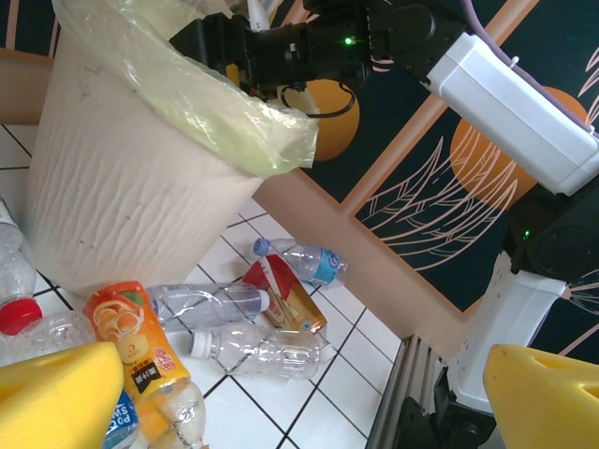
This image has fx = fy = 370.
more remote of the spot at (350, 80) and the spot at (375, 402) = spot at (375, 402)
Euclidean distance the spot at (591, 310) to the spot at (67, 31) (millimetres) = 891
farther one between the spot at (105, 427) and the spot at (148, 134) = spot at (148, 134)
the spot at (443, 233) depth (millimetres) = 766
